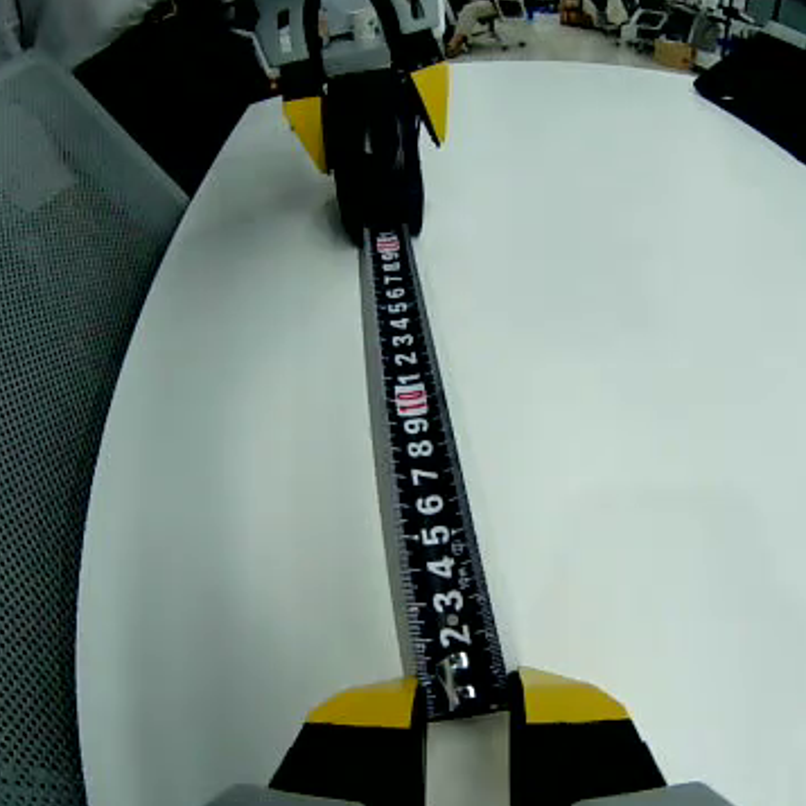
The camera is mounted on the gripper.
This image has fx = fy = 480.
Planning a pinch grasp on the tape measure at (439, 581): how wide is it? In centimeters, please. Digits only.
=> 2.6
